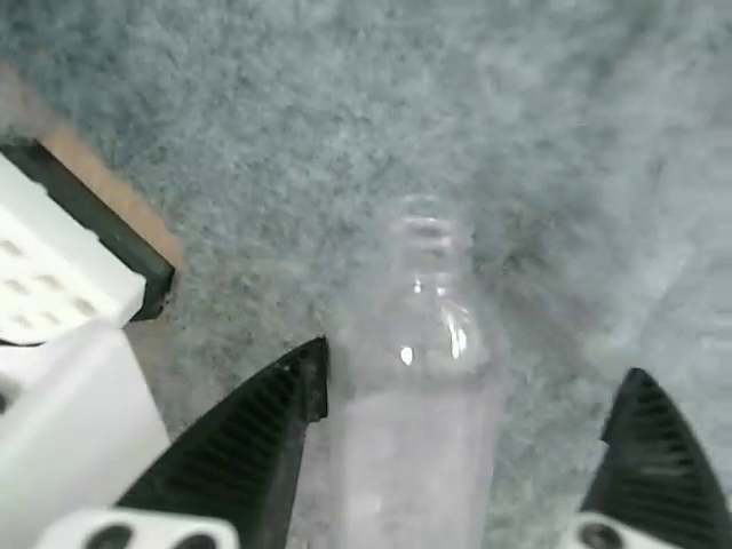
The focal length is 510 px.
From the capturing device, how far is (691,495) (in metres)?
0.082

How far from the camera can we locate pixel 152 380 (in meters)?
0.159

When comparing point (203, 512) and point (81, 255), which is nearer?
point (203, 512)

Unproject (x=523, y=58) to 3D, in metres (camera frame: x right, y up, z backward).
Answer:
(0.033, 0.049, -0.116)

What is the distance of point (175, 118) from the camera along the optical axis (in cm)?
12.7

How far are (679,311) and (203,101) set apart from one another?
13.7 cm

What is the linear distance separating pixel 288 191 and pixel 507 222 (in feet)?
0.187

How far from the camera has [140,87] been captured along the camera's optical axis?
0.408 feet

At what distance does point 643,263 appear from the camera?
137 millimetres

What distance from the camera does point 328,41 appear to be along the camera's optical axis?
0.387ft

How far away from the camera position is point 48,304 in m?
0.130

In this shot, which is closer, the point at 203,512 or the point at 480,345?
the point at 203,512

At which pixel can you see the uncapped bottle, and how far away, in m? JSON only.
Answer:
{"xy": [418, 379], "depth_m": 0.141}

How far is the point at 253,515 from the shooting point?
8.2cm

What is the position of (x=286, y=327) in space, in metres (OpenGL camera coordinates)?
(-0.026, -0.015, -0.150)

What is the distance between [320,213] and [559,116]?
63 millimetres

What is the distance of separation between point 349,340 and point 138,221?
65 mm

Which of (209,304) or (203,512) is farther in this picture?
(209,304)
